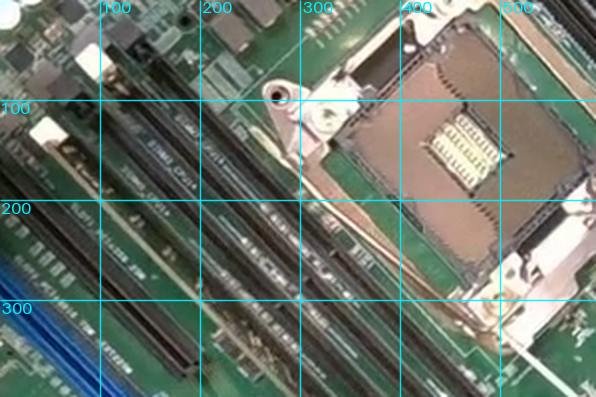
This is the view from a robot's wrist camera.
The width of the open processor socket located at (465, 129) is 8 cm.
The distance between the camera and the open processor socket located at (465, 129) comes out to 22 cm.
